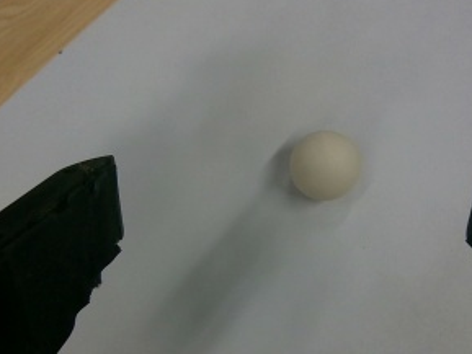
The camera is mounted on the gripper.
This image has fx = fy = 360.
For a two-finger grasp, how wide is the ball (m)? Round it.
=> 0.04 metres.
